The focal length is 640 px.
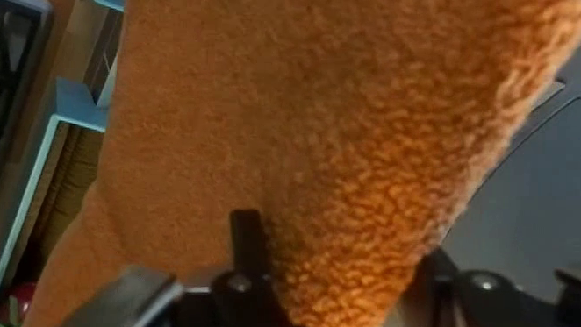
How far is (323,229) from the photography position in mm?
143

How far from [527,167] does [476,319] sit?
0.81 meters

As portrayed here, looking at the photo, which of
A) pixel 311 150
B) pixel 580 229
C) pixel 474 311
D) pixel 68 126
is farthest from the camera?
pixel 580 229

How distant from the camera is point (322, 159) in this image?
0.14 metres

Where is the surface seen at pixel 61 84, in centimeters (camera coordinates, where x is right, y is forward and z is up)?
(-19.4, 53.2, 6.7)

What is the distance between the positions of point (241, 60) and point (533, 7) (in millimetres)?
72

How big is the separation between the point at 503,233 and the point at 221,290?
0.80 m

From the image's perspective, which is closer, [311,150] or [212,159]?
[311,150]

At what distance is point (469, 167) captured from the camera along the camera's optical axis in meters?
0.14

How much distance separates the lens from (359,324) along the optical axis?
14.6 cm

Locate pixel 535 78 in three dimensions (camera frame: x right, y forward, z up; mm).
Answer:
(45, 126, 16)

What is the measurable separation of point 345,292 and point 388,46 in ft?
0.18

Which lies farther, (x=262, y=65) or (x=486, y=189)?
(x=486, y=189)

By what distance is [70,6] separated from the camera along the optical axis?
56.5 cm

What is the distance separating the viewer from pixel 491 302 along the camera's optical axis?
0.12 metres

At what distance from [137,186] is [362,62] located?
0.10 m

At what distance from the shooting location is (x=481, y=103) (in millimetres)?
128

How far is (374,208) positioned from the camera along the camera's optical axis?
0.14 metres

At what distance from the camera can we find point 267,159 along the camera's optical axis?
0.16 m

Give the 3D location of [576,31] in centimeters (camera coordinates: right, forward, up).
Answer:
(5.1, 12.3, 2.4)

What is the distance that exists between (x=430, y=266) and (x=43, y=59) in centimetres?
51.2

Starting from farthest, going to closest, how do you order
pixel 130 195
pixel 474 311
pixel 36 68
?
pixel 36 68 > pixel 130 195 > pixel 474 311

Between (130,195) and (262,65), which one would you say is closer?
(262,65)
